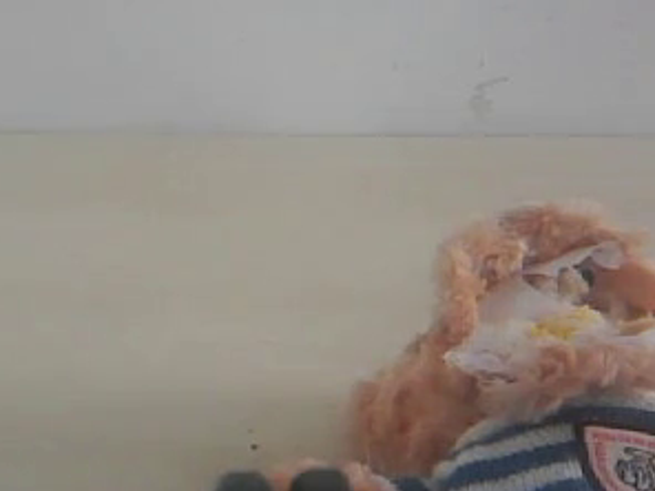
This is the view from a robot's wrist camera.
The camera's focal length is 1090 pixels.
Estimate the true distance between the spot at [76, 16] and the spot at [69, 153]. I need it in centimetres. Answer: 8.1
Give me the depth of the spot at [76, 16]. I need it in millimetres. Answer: 644
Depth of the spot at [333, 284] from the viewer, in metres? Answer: 0.538
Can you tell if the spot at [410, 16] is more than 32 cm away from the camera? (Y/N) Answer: Y
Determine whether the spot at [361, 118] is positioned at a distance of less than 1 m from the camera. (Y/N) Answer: Y
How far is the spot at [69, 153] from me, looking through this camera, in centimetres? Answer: 65.6
